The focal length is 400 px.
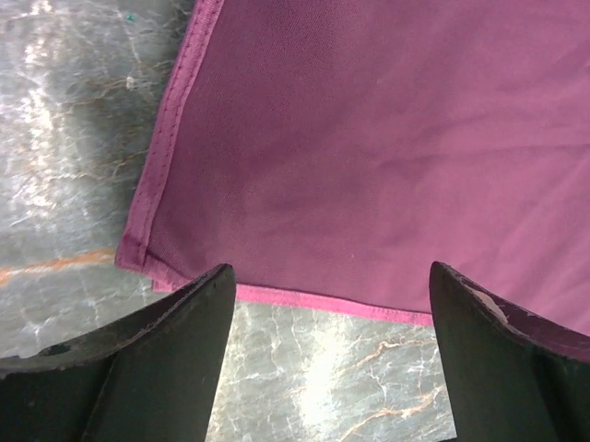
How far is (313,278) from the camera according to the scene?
0.191 meters

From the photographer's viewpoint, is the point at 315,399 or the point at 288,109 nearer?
the point at 288,109

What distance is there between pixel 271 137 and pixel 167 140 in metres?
0.037

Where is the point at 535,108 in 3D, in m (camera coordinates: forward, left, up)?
(0.187, -0.120, 0.057)

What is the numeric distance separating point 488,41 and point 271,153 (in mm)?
105

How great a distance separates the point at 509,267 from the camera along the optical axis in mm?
238

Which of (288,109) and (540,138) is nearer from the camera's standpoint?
(288,109)

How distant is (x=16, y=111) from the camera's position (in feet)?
0.413

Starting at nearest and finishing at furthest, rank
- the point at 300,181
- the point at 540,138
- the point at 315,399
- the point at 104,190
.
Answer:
1. the point at 104,190
2. the point at 300,181
3. the point at 540,138
4. the point at 315,399

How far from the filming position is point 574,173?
0.717ft

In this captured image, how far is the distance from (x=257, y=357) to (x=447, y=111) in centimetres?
15.0

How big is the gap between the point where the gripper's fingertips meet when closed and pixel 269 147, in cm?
5.3

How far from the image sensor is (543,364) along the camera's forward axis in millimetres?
63

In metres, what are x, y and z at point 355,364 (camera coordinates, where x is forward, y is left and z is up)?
(0.232, -0.036, -0.084)

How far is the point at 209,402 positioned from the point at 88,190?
81mm

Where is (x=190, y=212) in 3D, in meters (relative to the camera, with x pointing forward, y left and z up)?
(0.157, 0.039, 0.003)

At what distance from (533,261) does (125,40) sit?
250 mm

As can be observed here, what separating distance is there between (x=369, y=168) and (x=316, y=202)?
0.027 meters

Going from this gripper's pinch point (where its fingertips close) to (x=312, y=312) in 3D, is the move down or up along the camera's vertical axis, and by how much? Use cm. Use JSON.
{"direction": "down", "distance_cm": 2.7}

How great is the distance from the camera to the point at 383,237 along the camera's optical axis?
0.635 ft

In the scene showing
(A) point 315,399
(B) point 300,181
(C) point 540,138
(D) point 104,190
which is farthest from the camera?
(A) point 315,399

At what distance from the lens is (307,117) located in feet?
0.505

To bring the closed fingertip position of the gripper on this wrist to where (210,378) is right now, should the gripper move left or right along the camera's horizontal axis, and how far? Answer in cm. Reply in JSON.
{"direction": "left", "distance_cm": 3.8}

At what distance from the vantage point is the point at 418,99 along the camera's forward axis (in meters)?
0.165

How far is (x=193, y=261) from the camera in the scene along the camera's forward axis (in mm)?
167

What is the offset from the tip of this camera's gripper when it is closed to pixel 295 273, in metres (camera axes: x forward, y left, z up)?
(0.038, 0.013, -0.005)

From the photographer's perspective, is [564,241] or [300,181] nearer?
[300,181]
